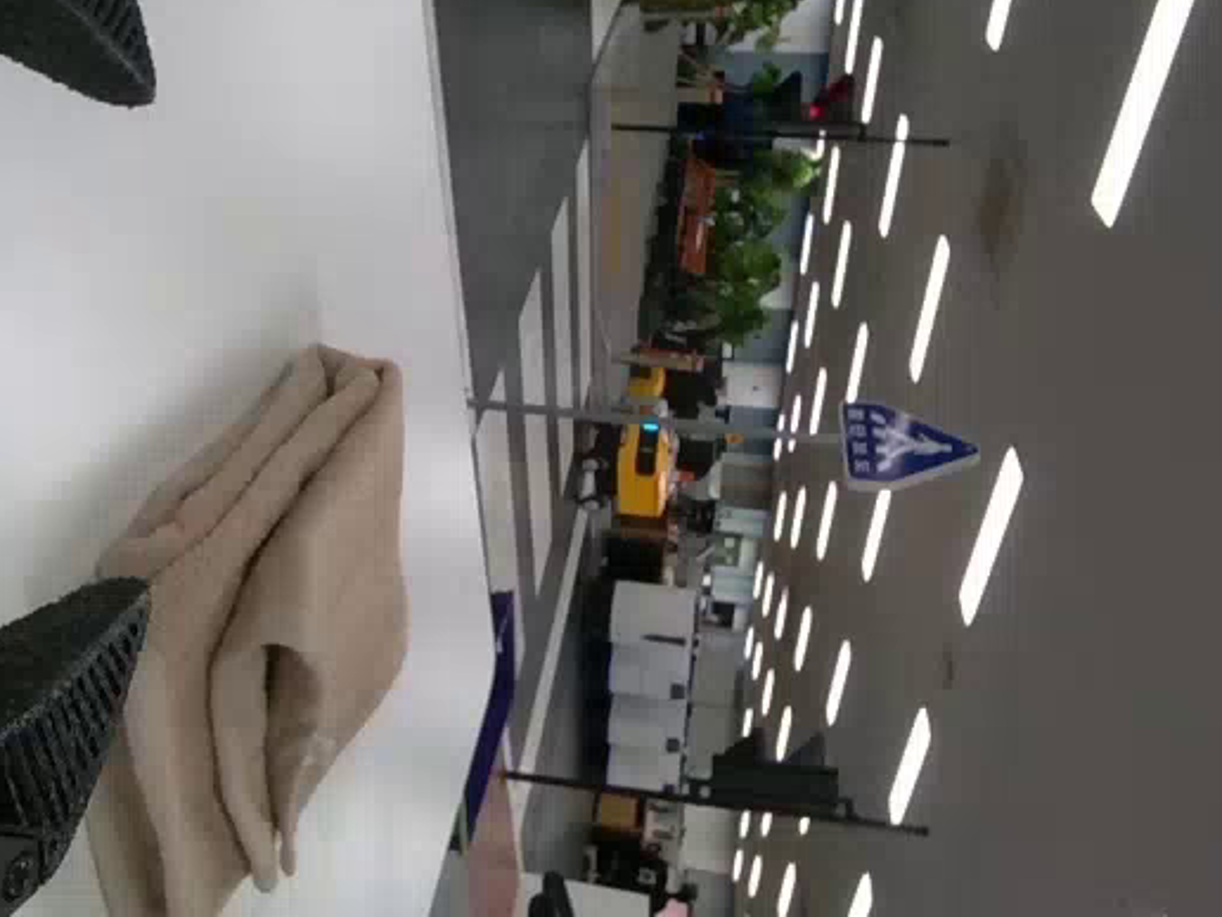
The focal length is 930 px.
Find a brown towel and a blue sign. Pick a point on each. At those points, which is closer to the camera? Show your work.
Brown towel: pixel (266, 548), depth: about 34.5 cm
Blue sign: pixel (891, 449), depth: about 345.2 cm
Comparison: 34.5 < 345.2
Closer to the camera: brown towel
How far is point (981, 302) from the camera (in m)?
5.942
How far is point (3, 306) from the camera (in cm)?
27.3
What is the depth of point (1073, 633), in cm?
417.8
